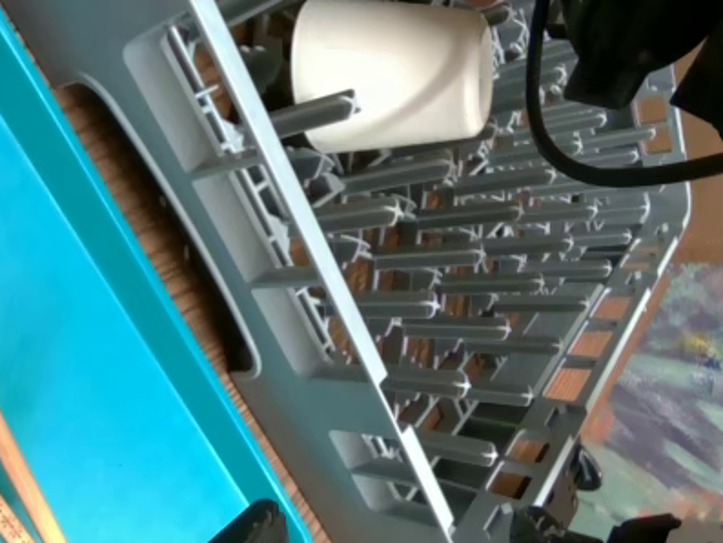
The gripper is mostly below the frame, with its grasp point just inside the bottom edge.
Please state the horizontal and vertical adjustment that aligns the gripper's axis with the small white cup at [405, 53]. Measure in meters. Right by 0.00 m; up by 0.06 m.
Robot, how far forward along the tool axis is the grey dish rack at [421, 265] from your fingertips (meters)? ~0.27 m.
how far do the fingers have to go forward to get to the teal tray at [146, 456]
Measure in meters. ~0.15 m.
Looking down the gripper's axis, how far ahead of the tips is the small white cup at [405, 53] (meters)? ~0.22 m.
Relative to my fingertips, how far to the side is the teal tray (meters)? Left by 0.12 m.
